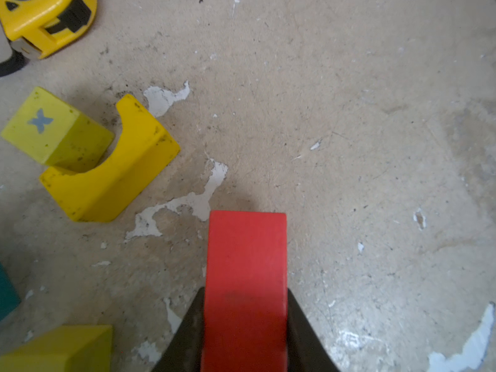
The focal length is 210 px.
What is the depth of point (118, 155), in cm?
10.0
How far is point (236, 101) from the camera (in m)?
0.136
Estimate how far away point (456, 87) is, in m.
0.135
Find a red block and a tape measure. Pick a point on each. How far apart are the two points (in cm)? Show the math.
Red block: pixel (246, 283), depth ≈ 7.6 cm
Tape measure: pixel (43, 22), depth ≈ 12.4 cm
Gap in the image plane ≈ 17.0 cm
Depth gap = 12.4 - 7.6 = 4.8 cm
Distance = √(gap in the image plane² + depth gap²) = √(17.0² + 4.8²) = 17.7 cm
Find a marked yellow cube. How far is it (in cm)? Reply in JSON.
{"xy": [49, 129], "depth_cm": 10.2}
